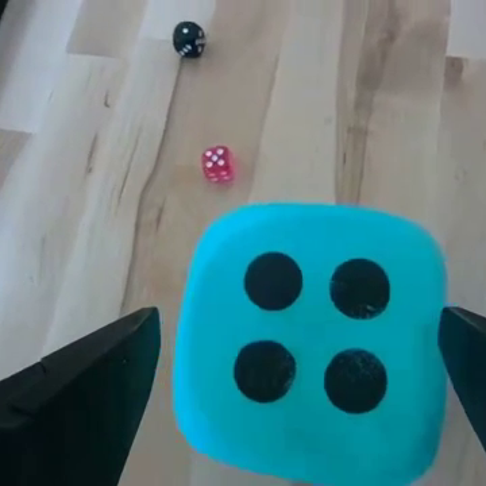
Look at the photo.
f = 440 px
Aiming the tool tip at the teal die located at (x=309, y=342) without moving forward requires 0cm to the right and 1cm down.
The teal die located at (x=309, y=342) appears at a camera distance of 12cm.
